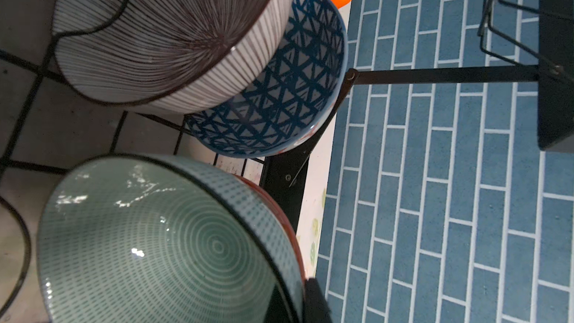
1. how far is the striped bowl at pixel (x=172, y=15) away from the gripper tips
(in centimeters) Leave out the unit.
14.6
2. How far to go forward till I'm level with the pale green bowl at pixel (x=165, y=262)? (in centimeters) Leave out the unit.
3.1
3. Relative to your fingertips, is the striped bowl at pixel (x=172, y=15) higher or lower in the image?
higher
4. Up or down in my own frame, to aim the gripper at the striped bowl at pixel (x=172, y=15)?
up
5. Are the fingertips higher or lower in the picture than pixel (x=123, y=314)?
higher
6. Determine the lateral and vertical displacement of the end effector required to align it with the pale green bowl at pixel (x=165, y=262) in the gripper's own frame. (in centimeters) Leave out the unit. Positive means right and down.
(-6.7, 2.2)
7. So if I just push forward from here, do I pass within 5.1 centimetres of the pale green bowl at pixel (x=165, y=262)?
no
